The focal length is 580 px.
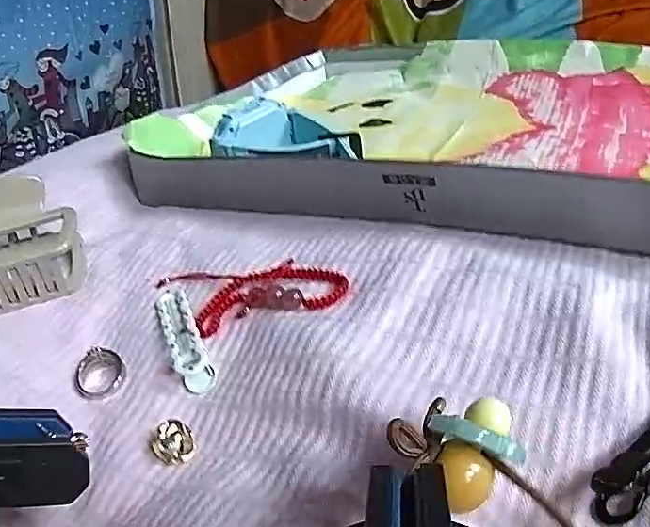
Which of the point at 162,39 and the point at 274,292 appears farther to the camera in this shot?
the point at 162,39

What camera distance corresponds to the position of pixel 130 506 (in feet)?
0.53

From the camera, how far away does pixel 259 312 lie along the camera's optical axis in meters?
0.22

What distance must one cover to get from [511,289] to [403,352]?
47 mm

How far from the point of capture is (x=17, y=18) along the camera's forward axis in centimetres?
89.4

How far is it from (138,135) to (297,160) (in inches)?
5.15

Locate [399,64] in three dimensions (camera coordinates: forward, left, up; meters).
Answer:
(0.470, -0.060, 0.171)

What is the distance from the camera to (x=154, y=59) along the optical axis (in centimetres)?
131.8

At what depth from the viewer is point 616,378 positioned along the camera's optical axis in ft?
0.50

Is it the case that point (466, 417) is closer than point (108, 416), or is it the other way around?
point (466, 417)

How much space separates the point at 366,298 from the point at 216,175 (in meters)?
0.12

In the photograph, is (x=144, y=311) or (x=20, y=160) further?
(x=20, y=160)

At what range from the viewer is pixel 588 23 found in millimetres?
1121

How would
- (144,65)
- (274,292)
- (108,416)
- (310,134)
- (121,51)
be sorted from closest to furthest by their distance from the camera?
1. (108,416)
2. (274,292)
3. (310,134)
4. (121,51)
5. (144,65)

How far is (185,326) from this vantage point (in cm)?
22.4

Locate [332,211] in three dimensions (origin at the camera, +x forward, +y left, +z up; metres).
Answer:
(0.268, -0.003, 0.024)

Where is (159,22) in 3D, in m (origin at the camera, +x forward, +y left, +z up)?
(1.315, 0.419, 0.605)

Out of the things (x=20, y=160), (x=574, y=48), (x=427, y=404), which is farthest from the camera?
(x=20, y=160)

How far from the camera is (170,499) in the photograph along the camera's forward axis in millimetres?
161

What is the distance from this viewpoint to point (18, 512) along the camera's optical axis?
0.517 ft

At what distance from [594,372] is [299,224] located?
0.504 ft

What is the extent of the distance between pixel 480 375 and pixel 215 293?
115 millimetres

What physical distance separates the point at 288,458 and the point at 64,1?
1124 millimetres
